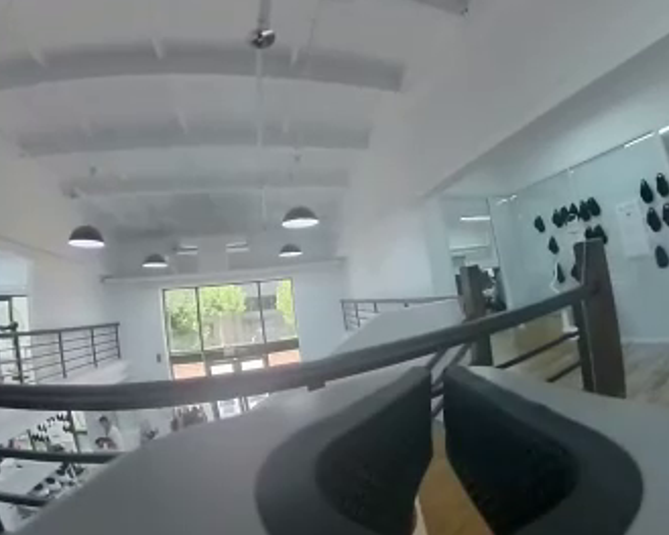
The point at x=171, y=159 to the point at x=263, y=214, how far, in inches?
about 82.2 in
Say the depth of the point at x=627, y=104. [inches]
about 51.5 in
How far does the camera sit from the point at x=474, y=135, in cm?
about 214.6 cm
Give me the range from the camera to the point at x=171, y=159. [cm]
about 477.4 cm
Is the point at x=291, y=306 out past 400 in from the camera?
no
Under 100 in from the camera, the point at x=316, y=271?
no
